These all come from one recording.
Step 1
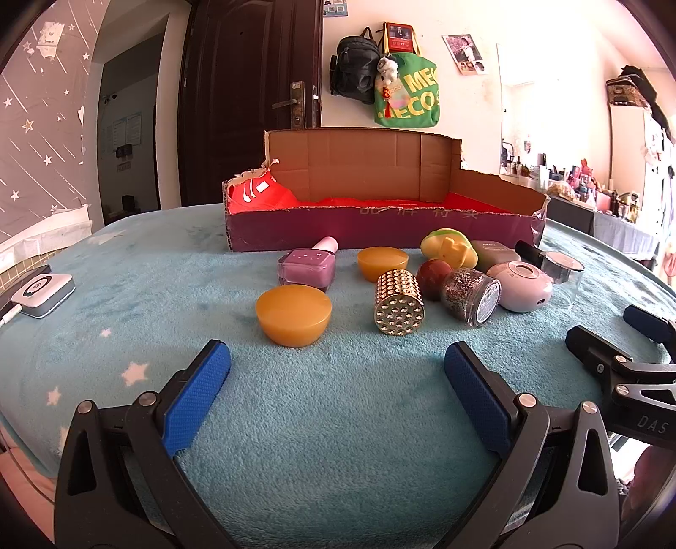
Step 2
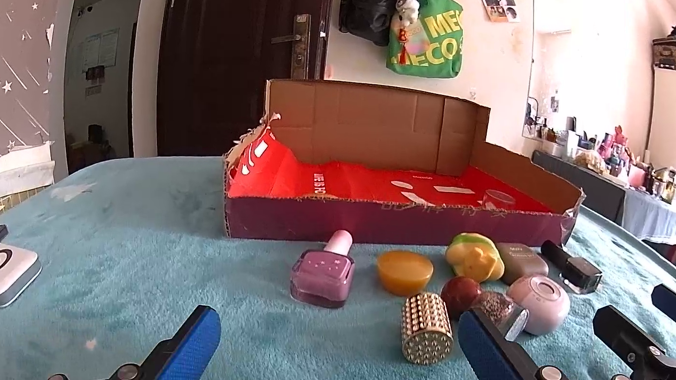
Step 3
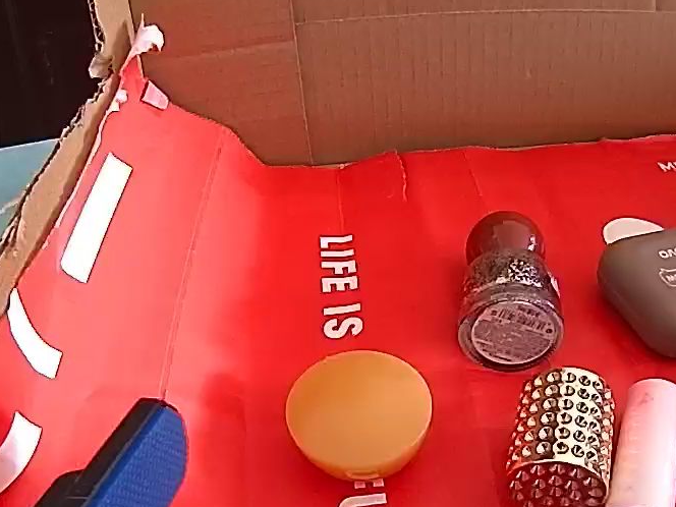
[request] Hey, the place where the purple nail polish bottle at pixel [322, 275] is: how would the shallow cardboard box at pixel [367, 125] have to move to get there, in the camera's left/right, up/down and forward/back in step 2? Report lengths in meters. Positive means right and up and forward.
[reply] (-0.057, -0.186, -0.282)
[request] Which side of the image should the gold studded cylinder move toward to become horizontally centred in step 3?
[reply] left
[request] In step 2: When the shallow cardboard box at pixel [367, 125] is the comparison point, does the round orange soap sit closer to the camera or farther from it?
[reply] closer
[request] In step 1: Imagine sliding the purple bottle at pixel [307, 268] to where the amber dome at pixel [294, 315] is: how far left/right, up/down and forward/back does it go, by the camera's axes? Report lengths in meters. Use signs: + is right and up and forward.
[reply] (-0.001, -0.021, -0.048)
